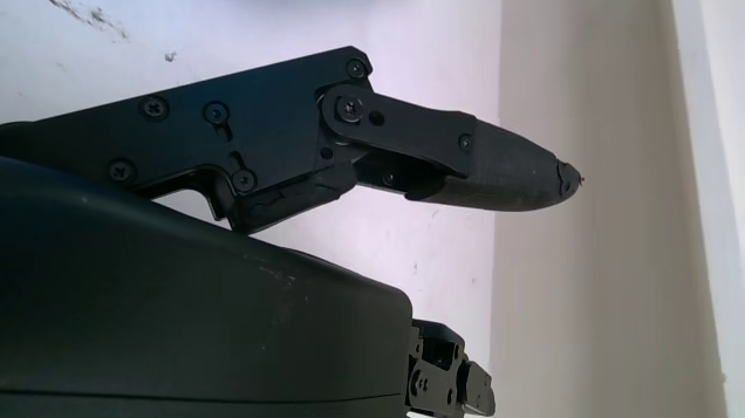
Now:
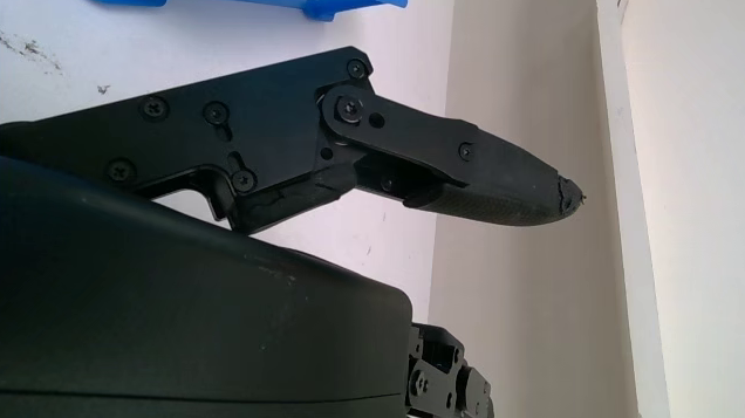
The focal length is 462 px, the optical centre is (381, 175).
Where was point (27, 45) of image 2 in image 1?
[93, 13]
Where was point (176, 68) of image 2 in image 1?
[237, 31]
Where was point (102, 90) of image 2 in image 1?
[169, 59]
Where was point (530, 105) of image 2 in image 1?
[587, 55]
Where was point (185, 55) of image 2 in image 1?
[245, 17]
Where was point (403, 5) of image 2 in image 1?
out of view
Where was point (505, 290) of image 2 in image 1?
[567, 250]
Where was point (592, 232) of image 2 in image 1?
[661, 187]
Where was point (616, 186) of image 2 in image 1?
[692, 137]
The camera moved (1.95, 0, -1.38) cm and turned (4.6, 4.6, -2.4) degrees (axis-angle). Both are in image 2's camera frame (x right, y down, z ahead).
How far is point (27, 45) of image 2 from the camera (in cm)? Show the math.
Match in image 1: (93, 13)
Lens distortion: small
With the camera's turn undone = (93, 13) rotated by (-4.6, -4.6, 2.4) degrees = (54, 33)
Disparity in x = 54 − 27 = 27 px
Pixels from centre = 54 − 381 = -327 px
Depth = (focal length × move right − pixels from centre × move ahead) ÷ disparity = (462 × 1.95 − (-327) × (-1.38)) ÷ 27 = (900.9 − 451.26) ÷ 27 = 449.64 ÷ 27 = 16.7 cm
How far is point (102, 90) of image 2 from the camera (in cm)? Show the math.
Match in image 1: (169, 59)
Lens distortion: small
With the camera's turn undone = (169, 59) rotated by (-4.6, -4.6, 2.4) degrees = (131, 84)
Disparity in x = 131 − 102 = 29 px
Pixels from centre = 131 − 381 = -250 px
Depth = (focal length × move right − pixels from centre × move ahead) ÷ disparity = (462 × 1.95 − (-250) × (-1.38)) ÷ 29 = (900.9 − 345) ÷ 29 = 555.9 ÷ 29 = 19.2 cm
